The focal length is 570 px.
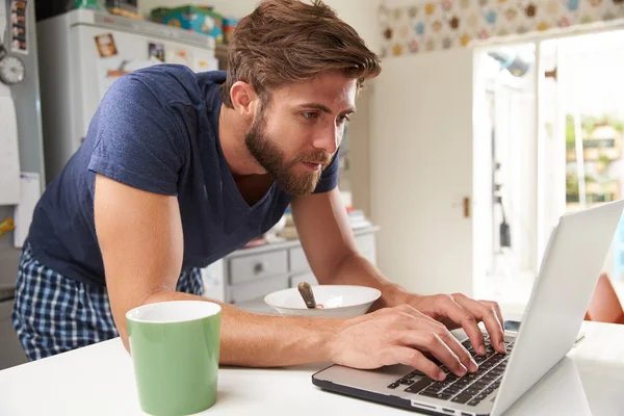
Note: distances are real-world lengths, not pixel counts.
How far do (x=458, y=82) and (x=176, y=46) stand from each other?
241 cm

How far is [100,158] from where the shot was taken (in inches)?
34.9

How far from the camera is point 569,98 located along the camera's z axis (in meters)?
5.82

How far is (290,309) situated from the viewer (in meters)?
0.92

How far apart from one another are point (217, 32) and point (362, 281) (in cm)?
205

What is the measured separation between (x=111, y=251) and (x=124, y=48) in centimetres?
166

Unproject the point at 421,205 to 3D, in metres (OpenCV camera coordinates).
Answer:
(0.86, -0.02, 4.46)

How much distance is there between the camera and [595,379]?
77 centimetres

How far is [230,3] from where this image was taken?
3.48m

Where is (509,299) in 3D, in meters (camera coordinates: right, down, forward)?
(1.58, 0.73, 4.58)

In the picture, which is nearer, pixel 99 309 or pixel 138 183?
pixel 138 183

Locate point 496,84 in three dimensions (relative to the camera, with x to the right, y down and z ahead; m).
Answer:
(1.60, -1.07, 4.94)

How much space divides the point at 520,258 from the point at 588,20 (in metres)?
2.61

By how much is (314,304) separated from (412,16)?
158 inches

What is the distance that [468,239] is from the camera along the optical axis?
13.9ft

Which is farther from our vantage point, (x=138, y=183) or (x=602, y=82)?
(x=602, y=82)

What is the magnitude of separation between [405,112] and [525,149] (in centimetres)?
186

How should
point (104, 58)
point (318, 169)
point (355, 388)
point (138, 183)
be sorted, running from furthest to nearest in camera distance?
point (104, 58) > point (318, 169) > point (138, 183) > point (355, 388)

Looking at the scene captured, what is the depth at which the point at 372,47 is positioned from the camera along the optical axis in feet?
15.2

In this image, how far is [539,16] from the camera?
13.1 ft

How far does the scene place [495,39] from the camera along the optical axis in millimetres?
4164

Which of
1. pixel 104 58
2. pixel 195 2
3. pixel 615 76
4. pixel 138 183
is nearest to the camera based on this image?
pixel 138 183

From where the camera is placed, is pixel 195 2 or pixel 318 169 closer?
pixel 318 169
